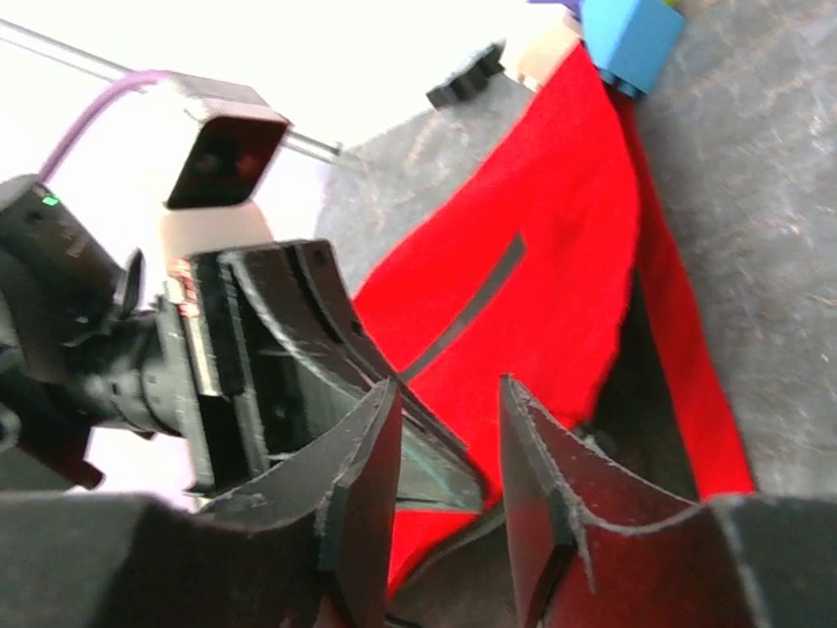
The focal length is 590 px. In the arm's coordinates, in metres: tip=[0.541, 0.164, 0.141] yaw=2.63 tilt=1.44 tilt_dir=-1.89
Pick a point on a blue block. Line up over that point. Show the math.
Blue block: at (631, 27)
Where the gripper would land: (732, 457)
Gap right in the image ≈ 0.011 m, after correcting for the viewing angle (in raw pixels, the point is left of the landing spot)
Gap up in the image ≈ 0.199 m
Image right, in the arm's axes = (cos(yaw), sin(yaw)) = (cos(2.63), sin(2.63)) = (-0.872, 0.490)
Image up, in the arm's axes = (-sin(yaw), cos(yaw)) = (-0.490, -0.872)
Move = gap right * image right + gap up * image up = 0.011 * (-0.872, 0.490) + 0.199 * (-0.490, -0.872) = (-0.107, -0.168) m
Target = tip + move = (0.541, 0.164) + (-0.107, -0.168) = (0.434, -0.004) m
Length of the move = sqrt((-0.107)^2 + (-0.168)^2) = 0.199 m
Already lined up (within 0.02 m)? 0.199 >= 0.02, so no
